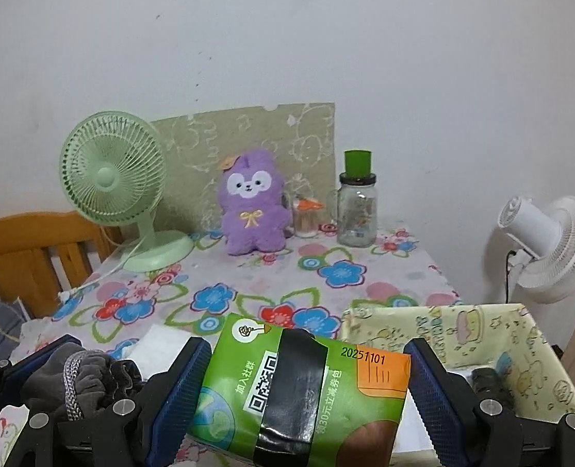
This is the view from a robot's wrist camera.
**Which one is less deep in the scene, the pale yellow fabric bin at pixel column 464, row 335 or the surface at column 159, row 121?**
pale yellow fabric bin at pixel column 464, row 335

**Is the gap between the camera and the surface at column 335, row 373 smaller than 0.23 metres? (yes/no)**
Yes.

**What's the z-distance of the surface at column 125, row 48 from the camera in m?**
0.595

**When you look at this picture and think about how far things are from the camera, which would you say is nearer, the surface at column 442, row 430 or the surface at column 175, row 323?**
surface at column 442, row 430

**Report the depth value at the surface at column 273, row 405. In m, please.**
0.094

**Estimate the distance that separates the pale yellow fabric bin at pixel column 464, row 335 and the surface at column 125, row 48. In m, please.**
0.855

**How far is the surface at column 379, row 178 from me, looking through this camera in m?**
0.727

